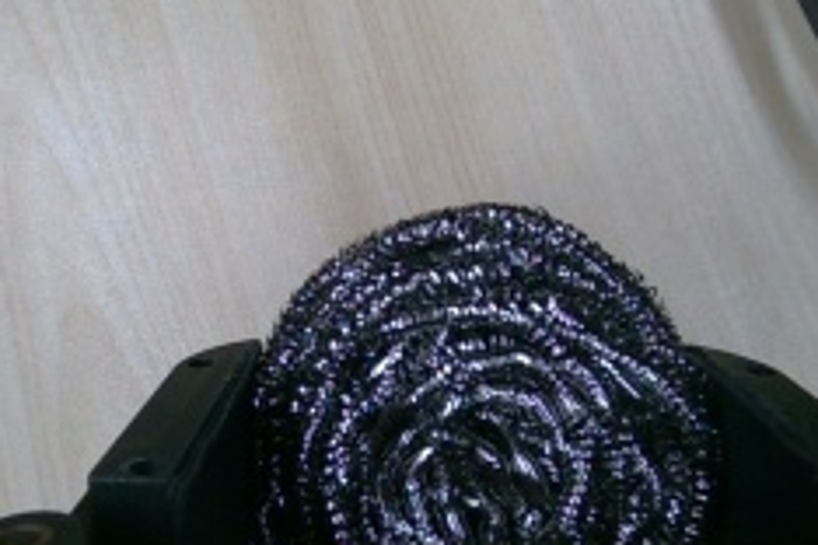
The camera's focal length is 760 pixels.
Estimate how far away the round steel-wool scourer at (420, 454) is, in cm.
8.2
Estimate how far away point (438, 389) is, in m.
0.078
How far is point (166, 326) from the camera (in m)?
0.162
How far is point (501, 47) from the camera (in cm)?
16.0
